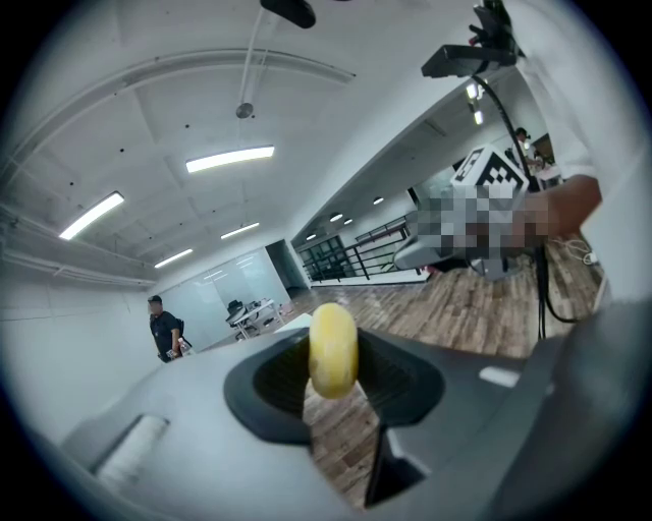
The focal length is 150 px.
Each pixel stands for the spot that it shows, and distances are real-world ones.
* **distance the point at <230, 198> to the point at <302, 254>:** 328 cm.
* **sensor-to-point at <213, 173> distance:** 258 cm.
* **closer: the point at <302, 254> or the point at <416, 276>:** The point at <416, 276>.
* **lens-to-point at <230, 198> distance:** 381 cm.
